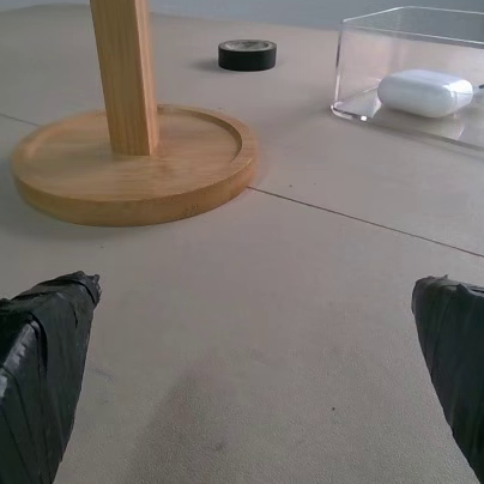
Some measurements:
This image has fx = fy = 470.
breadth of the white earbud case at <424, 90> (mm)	31
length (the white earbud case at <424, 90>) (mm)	60
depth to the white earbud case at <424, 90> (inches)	12
